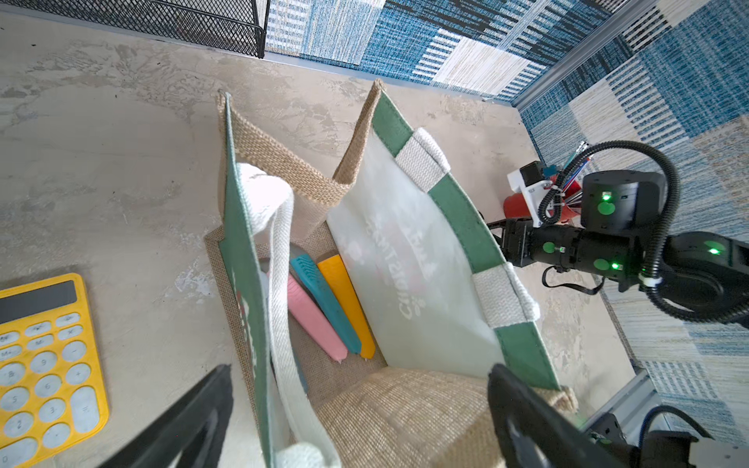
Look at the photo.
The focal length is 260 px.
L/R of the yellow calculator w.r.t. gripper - Left.
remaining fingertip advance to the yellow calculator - 3.0 inches.
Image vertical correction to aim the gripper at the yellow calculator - Down.
